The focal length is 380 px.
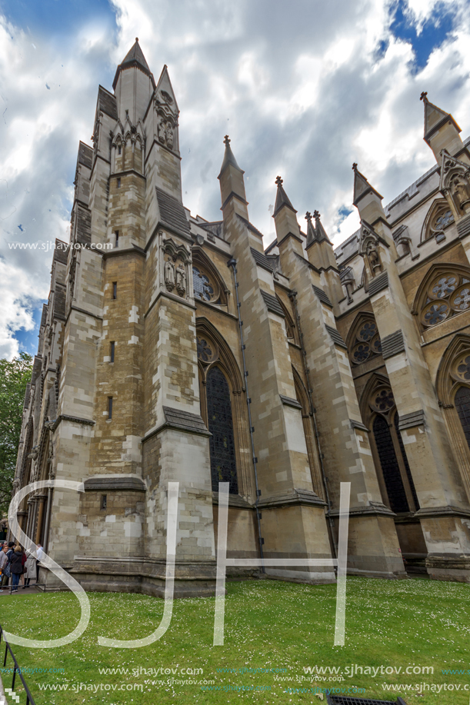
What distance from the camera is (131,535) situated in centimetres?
973

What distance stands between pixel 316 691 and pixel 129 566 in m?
6.67

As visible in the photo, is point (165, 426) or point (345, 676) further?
point (165, 426)

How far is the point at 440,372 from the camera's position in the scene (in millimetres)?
15461

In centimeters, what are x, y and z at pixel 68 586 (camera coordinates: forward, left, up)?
(920, 406, -571)

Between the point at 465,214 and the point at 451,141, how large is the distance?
201 inches

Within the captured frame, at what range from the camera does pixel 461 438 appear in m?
14.4

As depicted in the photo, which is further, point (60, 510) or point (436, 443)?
point (436, 443)

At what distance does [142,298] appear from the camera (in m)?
13.2

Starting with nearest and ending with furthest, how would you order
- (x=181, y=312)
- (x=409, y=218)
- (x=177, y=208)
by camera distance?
(x=181, y=312) < (x=177, y=208) < (x=409, y=218)

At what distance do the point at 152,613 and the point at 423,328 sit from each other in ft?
49.9

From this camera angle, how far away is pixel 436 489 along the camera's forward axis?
12.7 m

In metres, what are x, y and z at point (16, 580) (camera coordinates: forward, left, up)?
(10.15, 5.89, -6.14)

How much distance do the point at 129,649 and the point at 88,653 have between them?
19.6 inches

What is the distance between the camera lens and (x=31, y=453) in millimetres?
17391

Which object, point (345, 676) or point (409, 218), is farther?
point (409, 218)

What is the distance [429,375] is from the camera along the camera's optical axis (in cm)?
1566

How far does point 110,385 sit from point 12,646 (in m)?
7.39

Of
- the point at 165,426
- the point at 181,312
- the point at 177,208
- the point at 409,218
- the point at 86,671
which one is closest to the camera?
the point at 86,671

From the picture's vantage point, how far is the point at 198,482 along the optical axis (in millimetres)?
9516

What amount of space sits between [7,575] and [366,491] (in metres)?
11.9

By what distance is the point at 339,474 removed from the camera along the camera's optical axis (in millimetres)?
14406

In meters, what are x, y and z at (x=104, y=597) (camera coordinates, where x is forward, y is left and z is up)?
(8.09, 2.81, -5.27)
